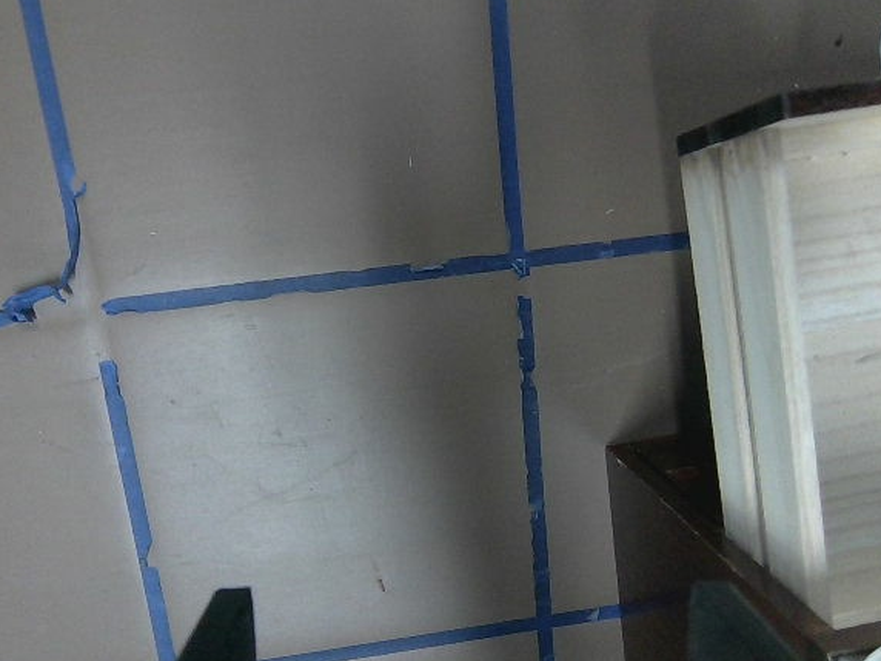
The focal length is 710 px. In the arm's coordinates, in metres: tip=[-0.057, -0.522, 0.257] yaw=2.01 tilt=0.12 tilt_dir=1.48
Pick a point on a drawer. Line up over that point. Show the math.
Drawer: pixel (792, 361)
Spot straight below the gripper: (387, 367)
Error right in the picture ≈ 0.142 m
Error up in the picture ≈ 0.030 m
Picture right, in the arm's axes = (cos(yaw), sin(yaw)) = (cos(2.01), sin(2.01)) = (-0.425, 0.905)
Picture up, in the arm's axes = (-sin(yaw), cos(yaw)) = (-0.905, -0.425)
Move = error right × picture right + error up × picture up = 0.142 × (-0.425, 0.905) + 0.030 × (-0.905, -0.425) = (-0.087, 0.116) m
Goal = tip + move = (-0.057, -0.522) + (-0.087, 0.116) = (-0.144, -0.406) m
Length of the move = √((-0.087)² + 0.116²) = 0.145 m
Lined up to begin with (within 0.02 m)? 0.145 ≥ 0.02, so no
